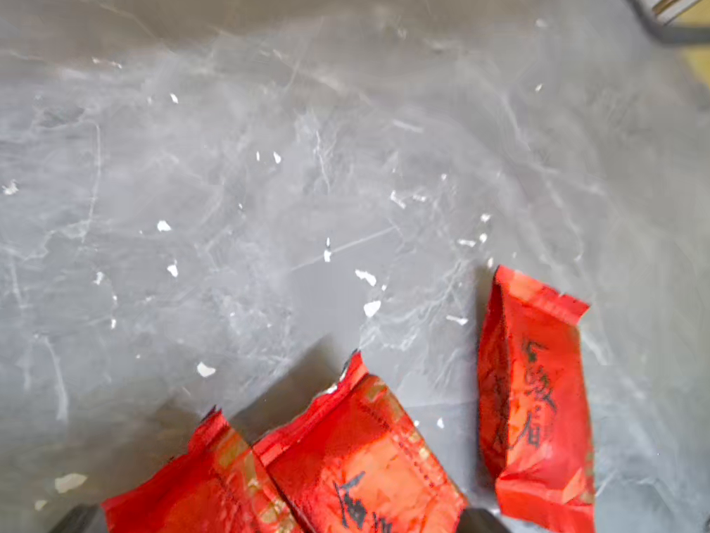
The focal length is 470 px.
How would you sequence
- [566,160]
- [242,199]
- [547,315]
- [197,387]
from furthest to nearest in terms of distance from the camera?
[566,160]
[547,315]
[242,199]
[197,387]

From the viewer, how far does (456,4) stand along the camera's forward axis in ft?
1.126

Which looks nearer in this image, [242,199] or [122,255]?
[122,255]

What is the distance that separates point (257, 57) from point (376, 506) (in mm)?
199

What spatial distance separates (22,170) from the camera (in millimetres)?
157

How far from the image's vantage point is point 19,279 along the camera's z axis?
0.476 ft

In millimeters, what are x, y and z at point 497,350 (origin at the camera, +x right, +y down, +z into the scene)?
(63, 37, 236)

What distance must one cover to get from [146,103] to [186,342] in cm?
10.1

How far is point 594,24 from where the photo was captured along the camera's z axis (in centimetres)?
43.5

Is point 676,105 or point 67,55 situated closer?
point 67,55

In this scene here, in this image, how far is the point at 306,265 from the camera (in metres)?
0.208

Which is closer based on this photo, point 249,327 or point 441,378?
point 249,327

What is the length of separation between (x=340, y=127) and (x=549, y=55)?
8.39 inches

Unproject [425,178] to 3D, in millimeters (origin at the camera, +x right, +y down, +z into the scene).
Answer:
(35, -44, 265)

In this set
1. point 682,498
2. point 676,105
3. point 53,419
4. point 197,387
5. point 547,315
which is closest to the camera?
point 53,419

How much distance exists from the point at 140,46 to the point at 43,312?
0.406 ft

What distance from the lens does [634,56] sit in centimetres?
44.8

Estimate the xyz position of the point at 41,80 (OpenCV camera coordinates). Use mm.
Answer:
(-128, -71, 173)

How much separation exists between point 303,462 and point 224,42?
0.614ft

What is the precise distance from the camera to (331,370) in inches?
7.74

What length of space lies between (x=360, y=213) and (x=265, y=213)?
0.050 meters

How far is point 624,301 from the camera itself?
31.4 centimetres

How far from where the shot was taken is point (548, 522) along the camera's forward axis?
0.697 ft
